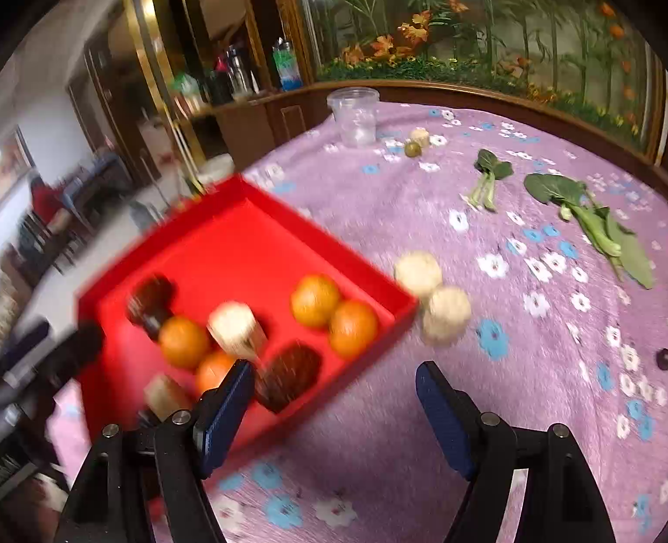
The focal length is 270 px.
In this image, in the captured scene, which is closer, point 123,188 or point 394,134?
point 394,134

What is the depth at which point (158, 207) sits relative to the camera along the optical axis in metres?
2.216

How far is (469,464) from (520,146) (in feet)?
1.651

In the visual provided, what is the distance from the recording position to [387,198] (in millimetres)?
266

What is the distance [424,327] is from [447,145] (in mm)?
326

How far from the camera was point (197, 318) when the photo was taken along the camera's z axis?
0.190 meters

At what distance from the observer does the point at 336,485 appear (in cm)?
10.7

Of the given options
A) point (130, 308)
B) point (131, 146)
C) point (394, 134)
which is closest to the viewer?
point (130, 308)

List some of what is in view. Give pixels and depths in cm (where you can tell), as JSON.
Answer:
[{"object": "dark plum", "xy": [664, 359]}, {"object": "small green fruit", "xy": [412, 149], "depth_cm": 32.2}, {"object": "purple flowered cloth", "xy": [534, 384], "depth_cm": 12.1}, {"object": "clear plastic cup", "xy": [355, 116]}]

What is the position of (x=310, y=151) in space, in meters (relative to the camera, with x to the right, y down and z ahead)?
(-0.036, -0.181, 0.375)

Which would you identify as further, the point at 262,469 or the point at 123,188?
the point at 123,188

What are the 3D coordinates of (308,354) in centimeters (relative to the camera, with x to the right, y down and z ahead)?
(-1.4, 4.6, 14.6)

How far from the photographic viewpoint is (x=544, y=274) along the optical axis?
0.172m

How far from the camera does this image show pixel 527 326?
0.149 meters

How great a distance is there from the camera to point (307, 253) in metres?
0.220

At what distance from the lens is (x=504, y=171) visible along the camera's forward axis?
28.4cm

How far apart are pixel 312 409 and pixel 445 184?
0.264 metres

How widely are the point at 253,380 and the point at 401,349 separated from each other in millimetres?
94
